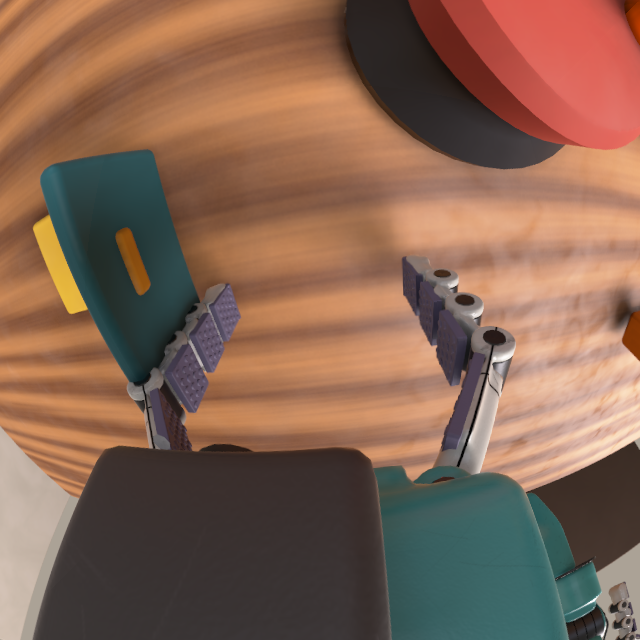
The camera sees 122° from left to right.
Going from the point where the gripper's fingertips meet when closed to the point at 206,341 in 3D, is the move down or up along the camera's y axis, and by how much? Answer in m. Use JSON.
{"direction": "down", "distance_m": 0.021}

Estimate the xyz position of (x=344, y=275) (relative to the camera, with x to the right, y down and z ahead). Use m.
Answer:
(0.015, -0.026, 0.176)

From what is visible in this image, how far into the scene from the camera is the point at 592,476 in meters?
1.365

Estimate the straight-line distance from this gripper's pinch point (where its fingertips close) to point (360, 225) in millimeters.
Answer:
49

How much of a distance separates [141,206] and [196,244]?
6.7cm

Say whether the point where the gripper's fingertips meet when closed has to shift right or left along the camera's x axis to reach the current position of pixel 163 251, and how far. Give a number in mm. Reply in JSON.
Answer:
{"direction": "left", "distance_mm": 65}

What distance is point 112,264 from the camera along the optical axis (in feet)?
0.269

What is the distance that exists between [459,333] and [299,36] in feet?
0.519

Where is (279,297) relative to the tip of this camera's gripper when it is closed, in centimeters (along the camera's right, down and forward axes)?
(-2.3, -0.2, 3.5)

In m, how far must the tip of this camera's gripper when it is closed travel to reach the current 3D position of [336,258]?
0.034

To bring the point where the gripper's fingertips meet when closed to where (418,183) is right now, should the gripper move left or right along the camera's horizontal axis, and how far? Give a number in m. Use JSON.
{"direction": "right", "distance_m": 0.056}

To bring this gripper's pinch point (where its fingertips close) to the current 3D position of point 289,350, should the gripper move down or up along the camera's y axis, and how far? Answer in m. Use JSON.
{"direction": "down", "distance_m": 0.033}

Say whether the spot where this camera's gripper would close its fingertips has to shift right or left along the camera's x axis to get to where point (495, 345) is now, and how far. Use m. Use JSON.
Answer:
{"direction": "right", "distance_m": 0.055}

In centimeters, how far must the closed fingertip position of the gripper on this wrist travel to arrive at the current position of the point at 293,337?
5.8

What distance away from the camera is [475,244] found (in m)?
0.163

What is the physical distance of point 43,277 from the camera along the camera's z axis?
173 millimetres

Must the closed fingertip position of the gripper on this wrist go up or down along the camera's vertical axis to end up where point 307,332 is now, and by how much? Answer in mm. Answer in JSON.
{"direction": "down", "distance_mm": 20}

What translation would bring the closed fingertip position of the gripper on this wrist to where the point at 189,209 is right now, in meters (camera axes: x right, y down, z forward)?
(-0.073, -0.052, 0.005)

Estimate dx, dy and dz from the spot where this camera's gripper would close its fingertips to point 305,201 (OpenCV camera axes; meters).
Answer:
(-0.006, -0.052, 0.004)
